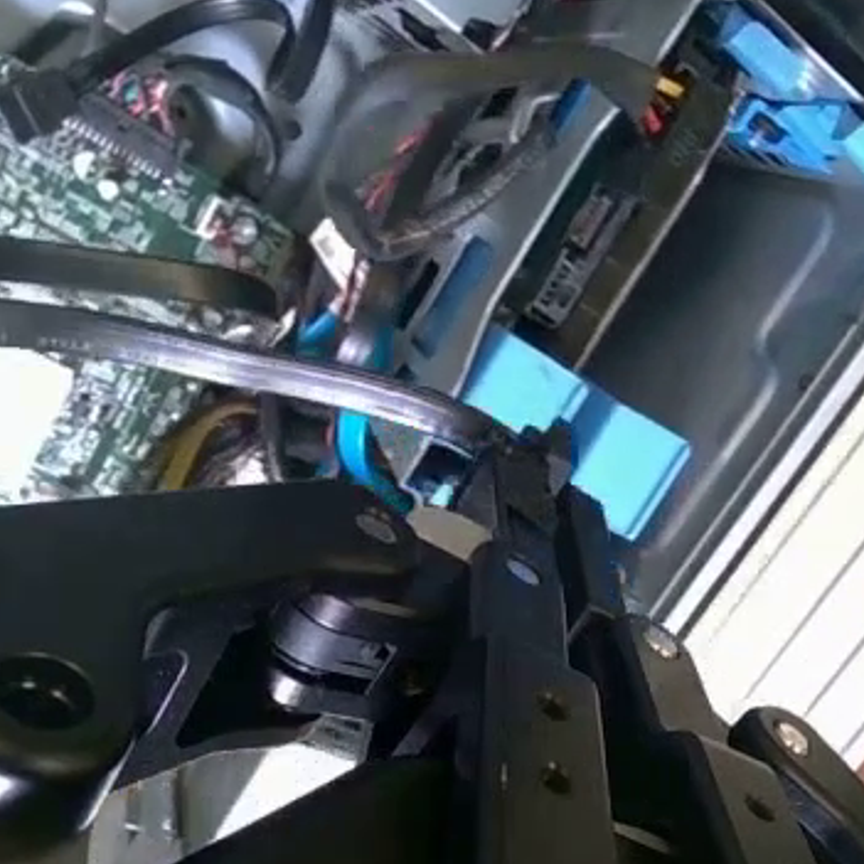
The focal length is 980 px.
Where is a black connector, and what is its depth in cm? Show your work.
Position in the image: (35, 102)
Edges: (6, 119), (72, 86)
Apparent size = √((72 − 6)² + (119 − 86)²) = 74 px
Real size ≈ 1.9 cm
Depth = focal length × real size ÷ apparent size = 980 × 1.9 ÷ 74 = 25.2 cm
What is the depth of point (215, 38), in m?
0.273
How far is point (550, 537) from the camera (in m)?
0.136
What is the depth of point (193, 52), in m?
0.273
